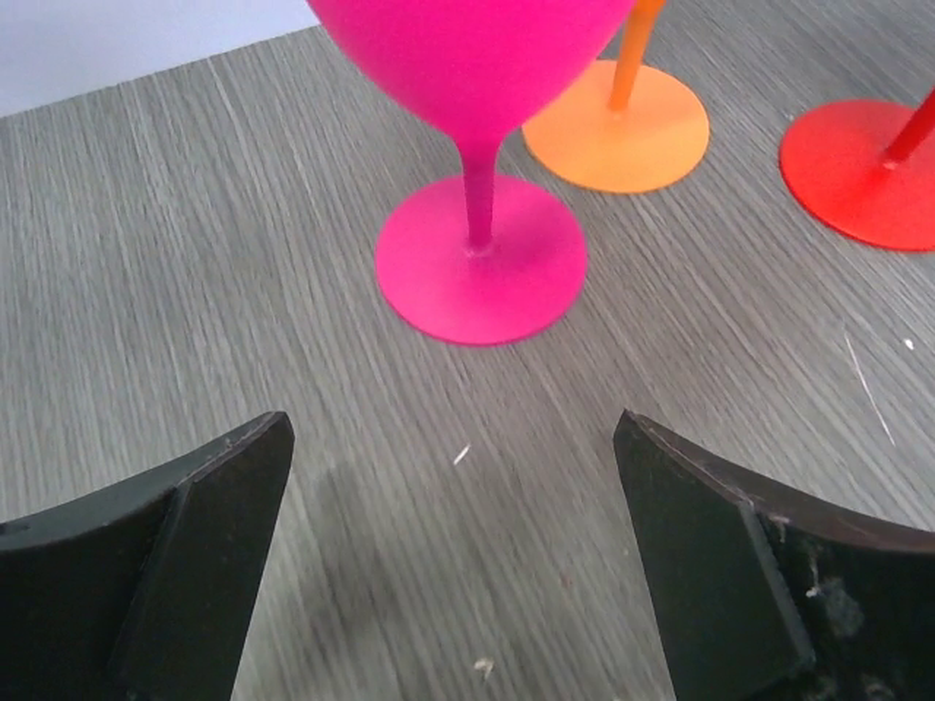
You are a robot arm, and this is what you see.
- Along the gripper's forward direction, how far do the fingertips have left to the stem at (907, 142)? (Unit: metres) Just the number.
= 0.105
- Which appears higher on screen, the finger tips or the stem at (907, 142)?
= the stem at (907, 142)
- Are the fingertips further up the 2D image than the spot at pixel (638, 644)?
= yes
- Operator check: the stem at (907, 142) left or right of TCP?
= right
